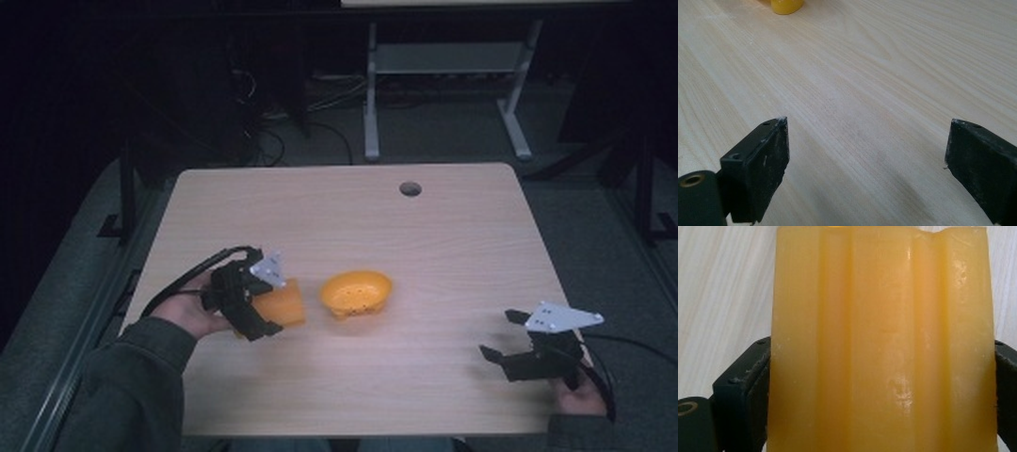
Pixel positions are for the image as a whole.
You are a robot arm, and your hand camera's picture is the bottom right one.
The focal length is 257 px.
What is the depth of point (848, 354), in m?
0.07
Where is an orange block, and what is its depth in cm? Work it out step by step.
Position in the image: (880, 352)
Edge pixels: (771, 349), (994, 349)
Size in pixels = 994 - 771 = 223 px
True size ≈ 6.8 cm
Depth = focal length · true size / size in pixels = 257 · 6.8 / 223 = 7.8 cm
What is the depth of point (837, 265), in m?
0.08
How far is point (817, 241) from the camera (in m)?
0.08
